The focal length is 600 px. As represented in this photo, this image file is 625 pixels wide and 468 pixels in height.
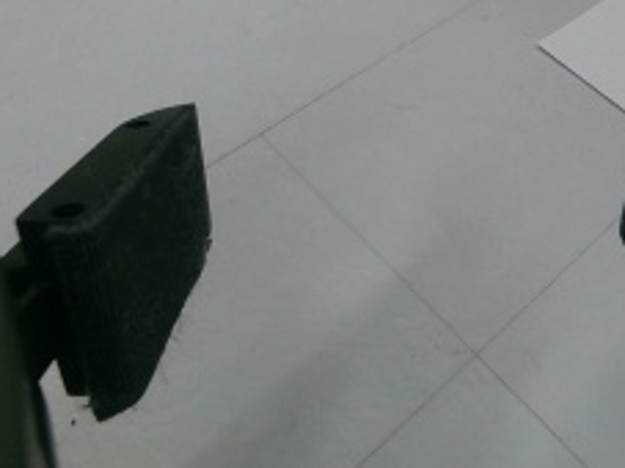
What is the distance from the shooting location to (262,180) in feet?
0.586

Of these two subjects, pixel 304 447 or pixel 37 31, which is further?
pixel 37 31

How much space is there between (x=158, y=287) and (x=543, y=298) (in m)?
0.105

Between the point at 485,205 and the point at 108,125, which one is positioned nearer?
the point at 485,205

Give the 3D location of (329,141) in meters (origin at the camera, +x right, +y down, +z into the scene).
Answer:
(0.005, -0.029, 0.184)

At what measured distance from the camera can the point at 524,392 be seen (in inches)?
5.65

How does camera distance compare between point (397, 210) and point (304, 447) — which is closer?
point (304, 447)

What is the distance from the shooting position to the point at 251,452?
0.463ft

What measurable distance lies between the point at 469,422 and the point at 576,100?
4.44 inches

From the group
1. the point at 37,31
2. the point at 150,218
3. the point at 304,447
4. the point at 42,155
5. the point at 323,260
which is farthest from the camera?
the point at 37,31

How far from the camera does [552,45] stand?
20.1cm

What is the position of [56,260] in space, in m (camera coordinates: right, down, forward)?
(-0.031, 0.003, 0.077)

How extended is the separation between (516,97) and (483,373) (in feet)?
0.309

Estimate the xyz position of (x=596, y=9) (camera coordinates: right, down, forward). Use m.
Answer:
(0.106, -0.084, 0.209)

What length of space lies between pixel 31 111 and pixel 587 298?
17.6cm

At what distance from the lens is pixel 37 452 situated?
0.057 meters

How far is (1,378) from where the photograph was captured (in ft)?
0.198

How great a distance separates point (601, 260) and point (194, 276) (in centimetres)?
11.3

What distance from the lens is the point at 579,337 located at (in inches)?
5.88

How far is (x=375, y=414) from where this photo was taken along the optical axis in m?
0.144

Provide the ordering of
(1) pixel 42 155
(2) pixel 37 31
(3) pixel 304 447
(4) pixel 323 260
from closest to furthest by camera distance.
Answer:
(3) pixel 304 447, (4) pixel 323 260, (1) pixel 42 155, (2) pixel 37 31

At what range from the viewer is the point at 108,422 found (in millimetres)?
146

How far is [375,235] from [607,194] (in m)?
0.071
